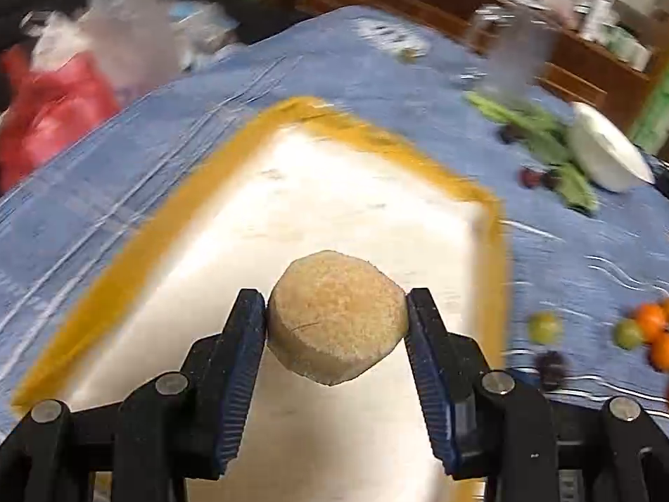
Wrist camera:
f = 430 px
**Find the true width of the pale peeled chunk at x=335, y=315. Give it in cm. Number only.**
3.5

**Measure the green fruit at x=546, y=327 to the yellow-rimmed tray at x=335, y=493, straight line. Give it in cm. Number only.**
18.0

